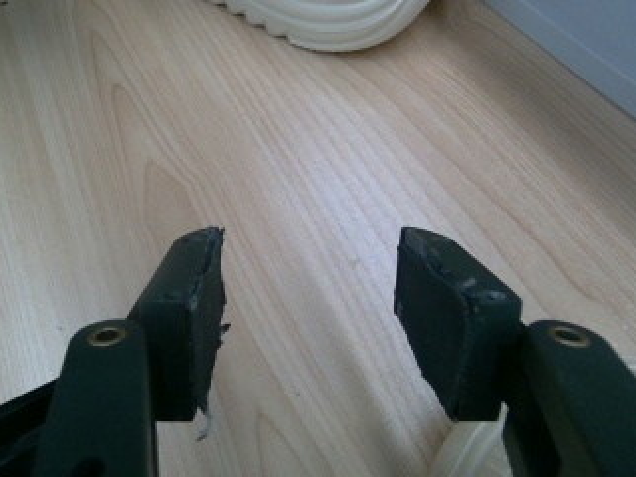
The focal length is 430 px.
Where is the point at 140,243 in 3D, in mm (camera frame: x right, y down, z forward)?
(-80, 2, 188)

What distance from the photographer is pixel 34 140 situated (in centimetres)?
21.5

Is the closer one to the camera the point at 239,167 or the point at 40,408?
the point at 40,408

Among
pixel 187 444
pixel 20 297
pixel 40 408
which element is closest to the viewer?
pixel 40 408

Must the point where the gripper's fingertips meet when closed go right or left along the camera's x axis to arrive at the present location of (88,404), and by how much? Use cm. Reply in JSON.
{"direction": "left", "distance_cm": 2.7}

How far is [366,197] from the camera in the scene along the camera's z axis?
0.190m

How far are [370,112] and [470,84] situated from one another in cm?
4.8

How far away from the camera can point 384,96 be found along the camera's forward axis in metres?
0.211

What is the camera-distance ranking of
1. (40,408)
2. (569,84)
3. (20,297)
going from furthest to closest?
(569,84) → (20,297) → (40,408)

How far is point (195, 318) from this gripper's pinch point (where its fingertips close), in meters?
0.047

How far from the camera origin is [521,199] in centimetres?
18.6

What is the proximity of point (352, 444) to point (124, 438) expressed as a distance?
0.120 meters

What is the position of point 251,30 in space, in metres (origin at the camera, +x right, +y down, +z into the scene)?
(-0.037, -0.114, 0.234)

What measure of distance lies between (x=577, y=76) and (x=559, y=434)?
0.199 meters

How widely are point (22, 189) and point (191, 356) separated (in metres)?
0.191

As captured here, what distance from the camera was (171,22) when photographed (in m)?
0.242

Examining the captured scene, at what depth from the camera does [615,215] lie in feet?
0.592

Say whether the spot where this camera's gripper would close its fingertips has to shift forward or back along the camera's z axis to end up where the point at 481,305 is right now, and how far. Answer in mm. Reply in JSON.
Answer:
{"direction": "back", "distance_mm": 40}

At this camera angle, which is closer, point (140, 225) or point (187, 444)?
point (187, 444)

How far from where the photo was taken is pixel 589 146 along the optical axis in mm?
193

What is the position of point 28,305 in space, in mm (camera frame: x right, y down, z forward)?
(-128, 30, 179)

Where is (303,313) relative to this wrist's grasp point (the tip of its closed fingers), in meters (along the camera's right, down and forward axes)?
(-0.004, 0.023, 0.059)

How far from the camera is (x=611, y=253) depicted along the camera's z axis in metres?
0.175

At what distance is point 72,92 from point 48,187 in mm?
61

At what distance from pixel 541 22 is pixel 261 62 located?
5.27 inches

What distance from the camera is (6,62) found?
0.239 m

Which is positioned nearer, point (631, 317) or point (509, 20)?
point (631, 317)
